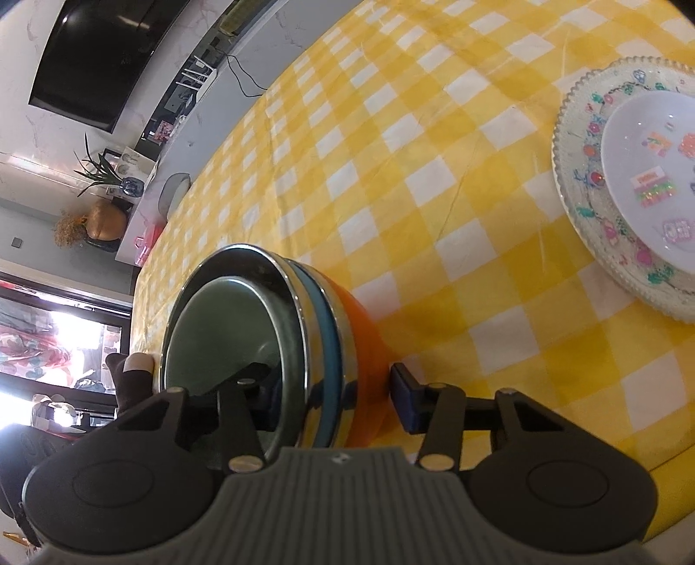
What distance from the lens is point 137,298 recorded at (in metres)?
0.722

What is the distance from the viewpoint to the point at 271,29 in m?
1.144

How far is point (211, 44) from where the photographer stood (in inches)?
51.25

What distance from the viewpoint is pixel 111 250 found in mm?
2206

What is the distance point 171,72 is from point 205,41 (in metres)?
0.277

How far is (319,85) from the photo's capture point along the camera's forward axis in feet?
1.106

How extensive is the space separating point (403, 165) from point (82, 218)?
278.2cm

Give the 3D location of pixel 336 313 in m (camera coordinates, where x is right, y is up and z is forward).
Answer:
(-0.002, -0.008, 0.122)

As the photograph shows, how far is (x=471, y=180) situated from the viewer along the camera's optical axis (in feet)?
0.592

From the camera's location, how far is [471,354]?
159 millimetres

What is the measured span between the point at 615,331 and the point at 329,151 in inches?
10.63

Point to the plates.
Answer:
(626, 183)

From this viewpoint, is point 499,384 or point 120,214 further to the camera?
point 120,214

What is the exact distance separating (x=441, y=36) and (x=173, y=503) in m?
0.348

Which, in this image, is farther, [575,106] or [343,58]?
[343,58]

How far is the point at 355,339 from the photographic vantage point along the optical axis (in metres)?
0.123

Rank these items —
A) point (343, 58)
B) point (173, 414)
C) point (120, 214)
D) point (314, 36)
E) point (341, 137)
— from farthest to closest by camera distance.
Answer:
point (120, 214) → point (314, 36) → point (343, 58) → point (341, 137) → point (173, 414)

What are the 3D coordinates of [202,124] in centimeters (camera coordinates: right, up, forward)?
(-77.9, 93.4, 152.3)
